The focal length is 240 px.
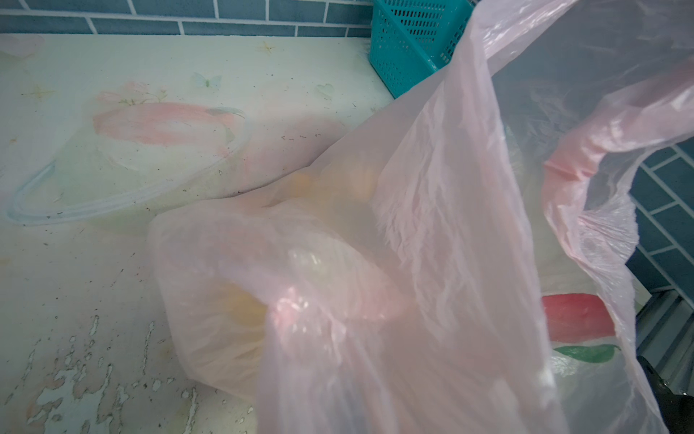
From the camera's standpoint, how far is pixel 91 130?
305 millimetres

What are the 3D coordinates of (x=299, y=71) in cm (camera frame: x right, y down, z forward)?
(-7.2, -28.5, 45.1)

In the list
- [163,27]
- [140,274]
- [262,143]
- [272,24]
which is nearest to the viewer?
[140,274]

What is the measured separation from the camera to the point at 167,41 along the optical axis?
401 mm

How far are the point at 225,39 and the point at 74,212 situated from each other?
361 millimetres

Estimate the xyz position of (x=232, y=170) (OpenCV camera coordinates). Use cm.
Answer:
(-14.2, -8.3, 32.9)

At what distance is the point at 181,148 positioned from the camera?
324mm

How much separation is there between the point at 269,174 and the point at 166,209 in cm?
12.8

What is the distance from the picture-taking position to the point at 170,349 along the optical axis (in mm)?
232

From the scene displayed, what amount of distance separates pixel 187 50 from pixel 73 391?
0.457 meters

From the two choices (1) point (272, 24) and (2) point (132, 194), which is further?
(1) point (272, 24)

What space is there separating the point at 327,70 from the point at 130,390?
525 mm

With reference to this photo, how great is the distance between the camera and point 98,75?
34.3 centimetres

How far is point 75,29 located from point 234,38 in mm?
232

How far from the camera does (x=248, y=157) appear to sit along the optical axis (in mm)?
343

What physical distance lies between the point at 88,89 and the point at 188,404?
401 millimetres

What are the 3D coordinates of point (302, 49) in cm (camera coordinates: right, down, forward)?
(-7.1, -34.7, 48.2)

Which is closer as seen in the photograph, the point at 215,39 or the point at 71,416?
the point at 71,416

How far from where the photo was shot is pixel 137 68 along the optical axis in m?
0.364

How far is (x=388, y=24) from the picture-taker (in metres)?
0.423

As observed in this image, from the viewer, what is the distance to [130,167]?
29.6 centimetres

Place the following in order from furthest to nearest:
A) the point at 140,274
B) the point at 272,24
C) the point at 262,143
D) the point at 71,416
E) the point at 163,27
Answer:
1. the point at 272,24
2. the point at 163,27
3. the point at 262,143
4. the point at 140,274
5. the point at 71,416

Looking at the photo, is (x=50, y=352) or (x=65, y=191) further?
(x=65, y=191)
